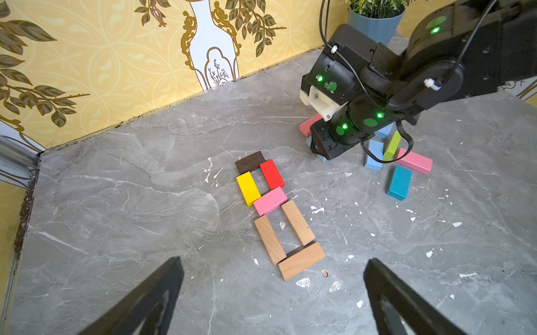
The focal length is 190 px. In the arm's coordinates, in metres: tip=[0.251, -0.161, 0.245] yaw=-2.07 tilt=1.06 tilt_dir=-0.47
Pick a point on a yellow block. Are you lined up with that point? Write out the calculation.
Yellow block: at (247, 188)
Spot straight below the gripper: (278, 287)
Offset right in the picture ≈ -0.055 m
Offset up in the picture ≈ 0.152 m
Picture right, in the arm's axes = (cos(yaw), sin(yaw)) = (cos(-2.07), sin(-2.07)) = (-0.479, -0.878)
Picture up, in the arm's axes = (-sin(yaw), cos(yaw)) = (0.878, -0.479)
Move = offset right * picture right + offset up * picture up = -0.055 * (-0.479, -0.878) + 0.152 * (0.878, -0.479) = (0.160, -0.025) m
Goal = tip + move = (0.251, -0.161) + (0.160, -0.025) = (0.411, -0.186) m
Length of the move = sqrt(0.160^2 + (-0.025)^2) = 0.162 m
Lined up (within 0.02 m)? 0.162 >= 0.02, so no
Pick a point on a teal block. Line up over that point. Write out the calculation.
Teal block: at (399, 182)
Spot straight below the gripper: (278, 287)
Offset right in the picture ≈ 0.232 m
Offset up in the picture ≈ 0.154 m
Picture right, in the arm's axes = (cos(yaw), sin(yaw)) = (cos(-2.07), sin(-2.07)) = (-0.479, -0.878)
Picture up, in the arm's axes = (-sin(yaw), cos(yaw)) = (0.878, -0.479)
Move = offset right * picture right + offset up * picture up = 0.232 * (-0.479, -0.878) + 0.154 * (0.878, -0.479) = (0.024, -0.277) m
Goal = tip + move = (0.251, -0.161) + (0.024, -0.277) = (0.275, -0.438) m
Length of the move = sqrt(0.024^2 + (-0.277)^2) = 0.278 m
Lined up to begin with (within 0.02 m)? 0.278 >= 0.02, so no
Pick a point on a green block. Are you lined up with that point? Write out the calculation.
Green block: at (391, 146)
Spot straight below the gripper: (278, 287)
Offset right in the picture ≈ 0.233 m
Offset up in the picture ≈ 0.222 m
Picture right, in the arm's axes = (cos(yaw), sin(yaw)) = (cos(-2.07), sin(-2.07)) = (-0.479, -0.878)
Picture up, in the arm's axes = (-sin(yaw), cos(yaw)) = (0.878, -0.479)
Move = offset right * picture right + offset up * picture up = 0.233 * (-0.479, -0.878) + 0.222 * (0.878, -0.479) = (0.083, -0.311) m
Goal = tip + move = (0.251, -0.161) + (0.083, -0.311) = (0.334, -0.472) m
Length of the move = sqrt(0.083^2 + (-0.311)^2) = 0.322 m
Lined up (within 0.02 m)? 0.322 >= 0.02, so no
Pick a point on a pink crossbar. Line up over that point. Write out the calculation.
Pink crossbar: at (270, 200)
Spot straight below the gripper: (278, 287)
Offset right in the picture ≈ -0.011 m
Offset up in the picture ≈ 0.127 m
Picture right, in the arm's axes = (cos(yaw), sin(yaw)) = (cos(-2.07), sin(-2.07)) = (-0.479, -0.878)
Picture up, in the arm's axes = (-sin(yaw), cos(yaw)) = (0.878, -0.479)
Move = offset right * picture right + offset up * picture up = -0.011 * (-0.479, -0.878) + 0.127 * (0.878, -0.479) = (0.117, -0.051) m
Goal = tip + move = (0.251, -0.161) + (0.117, -0.051) = (0.368, -0.212) m
Length of the move = sqrt(0.117^2 + (-0.051)^2) = 0.128 m
Lined up to begin with (within 0.02 m)? 0.128 >= 0.02, so no
